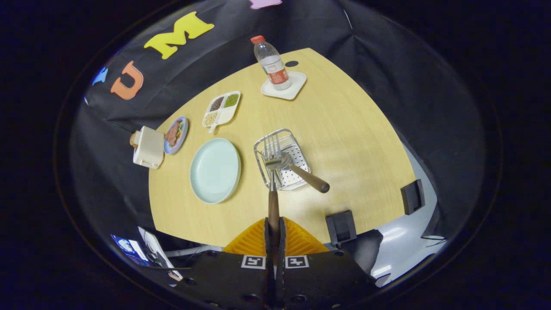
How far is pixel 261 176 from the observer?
0.33 metres

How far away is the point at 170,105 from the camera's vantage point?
647 millimetres

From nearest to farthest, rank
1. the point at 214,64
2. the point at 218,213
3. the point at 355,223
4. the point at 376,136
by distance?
the point at 355,223, the point at 376,136, the point at 218,213, the point at 214,64

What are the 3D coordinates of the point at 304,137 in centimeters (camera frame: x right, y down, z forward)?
(5.8, -5.4, 32.0)

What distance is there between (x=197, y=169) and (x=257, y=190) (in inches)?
9.03

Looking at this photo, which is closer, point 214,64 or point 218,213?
point 218,213

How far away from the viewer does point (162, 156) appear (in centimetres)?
50.4

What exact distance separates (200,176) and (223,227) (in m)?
0.20

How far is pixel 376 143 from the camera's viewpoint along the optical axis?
255 millimetres

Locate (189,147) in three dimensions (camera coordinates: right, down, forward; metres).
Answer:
(-0.355, -0.048, 0.464)

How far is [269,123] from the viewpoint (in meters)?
0.37

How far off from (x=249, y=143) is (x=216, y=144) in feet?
0.37

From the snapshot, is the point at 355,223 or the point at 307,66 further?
the point at 307,66

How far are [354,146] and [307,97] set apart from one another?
20.7cm

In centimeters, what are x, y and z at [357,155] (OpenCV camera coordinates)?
(16.9, -0.6, 26.5)

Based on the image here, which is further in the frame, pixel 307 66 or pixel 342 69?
pixel 342 69

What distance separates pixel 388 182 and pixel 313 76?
412 millimetres

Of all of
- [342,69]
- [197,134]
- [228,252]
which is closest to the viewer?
[228,252]

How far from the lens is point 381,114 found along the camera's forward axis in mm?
267

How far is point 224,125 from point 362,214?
48.5 centimetres

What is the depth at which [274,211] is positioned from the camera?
0.429 feet

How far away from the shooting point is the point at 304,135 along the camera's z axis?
0.32 metres

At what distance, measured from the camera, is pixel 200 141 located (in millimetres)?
450
